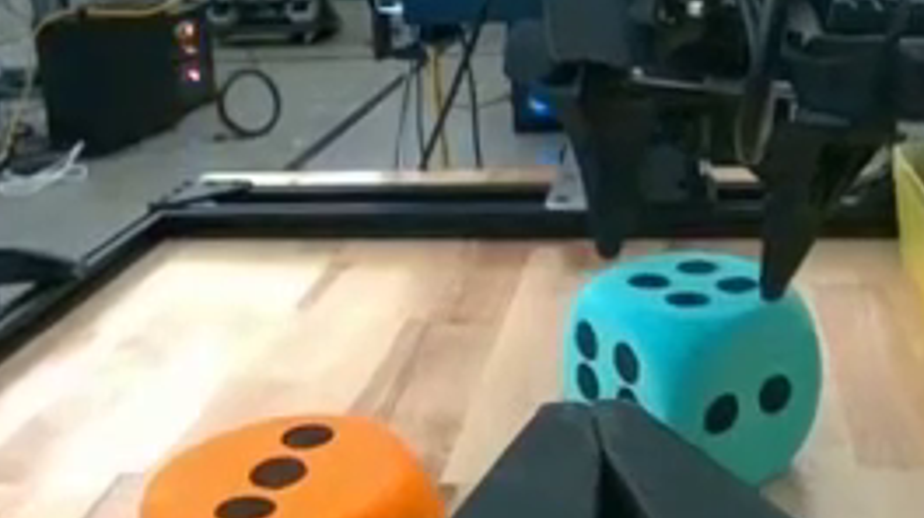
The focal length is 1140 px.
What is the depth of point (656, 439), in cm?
9.6
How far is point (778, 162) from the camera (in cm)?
41.9
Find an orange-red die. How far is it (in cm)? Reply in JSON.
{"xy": [288, 512], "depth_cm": 31.8}
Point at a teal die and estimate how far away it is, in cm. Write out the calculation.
Pixel: (701, 351)
Edges: (582, 292), (817, 403)
Size in pixels = √((817 - 582)² + (403 - 292)²) = 260 px
True size ≈ 10.6 cm
Depth = focal length × true size / size in pixels = 1140 × 10.6 / 260 = 46.5 cm
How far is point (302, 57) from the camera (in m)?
5.406
